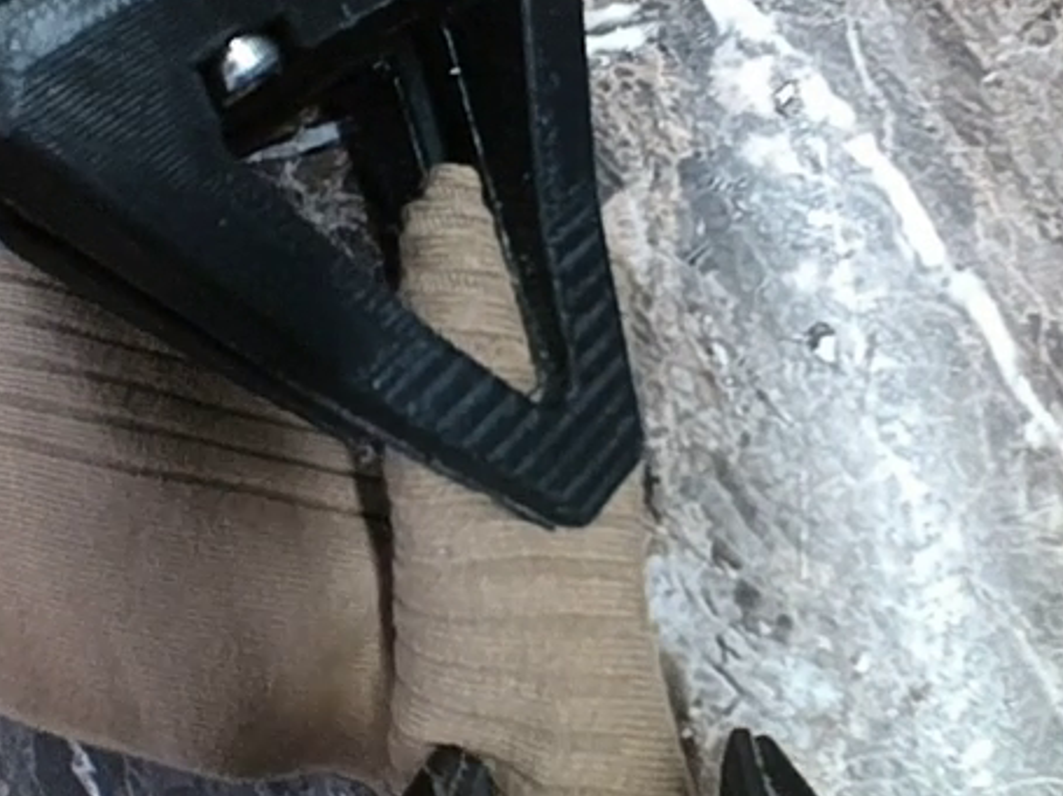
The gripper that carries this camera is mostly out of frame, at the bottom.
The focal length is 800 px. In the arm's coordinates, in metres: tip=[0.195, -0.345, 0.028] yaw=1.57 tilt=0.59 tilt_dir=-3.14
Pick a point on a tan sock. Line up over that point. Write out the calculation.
Tan sock: at (526, 661)
Going straight down, the gripper lands at: (607, 775)
Error right in the image ≈ -0.010 m
Error up in the image ≈ 0.016 m
Image right, in the arm's axes = (cos(yaw), sin(yaw)) = (cos(1.57), sin(1.57)) = (0.001, 1.000)
Image up, in the arm's axes = (-sin(yaw), cos(yaw)) = (-1.000, 0.001)
Move = error right × image right + error up × image up = -0.010 × (0.001, 1.000) + 0.016 × (-1.000, 0.001) = (-0.016, -0.010) m
Target = tip + move = (0.195, -0.345) + (-0.016, -0.010) = (0.179, -0.355) m
Distance to move = √((-0.016)² + (-0.010)²) = 0.019 m
Lined up before moving (within 0.02 m)? 0.019 < 0.02, so yes
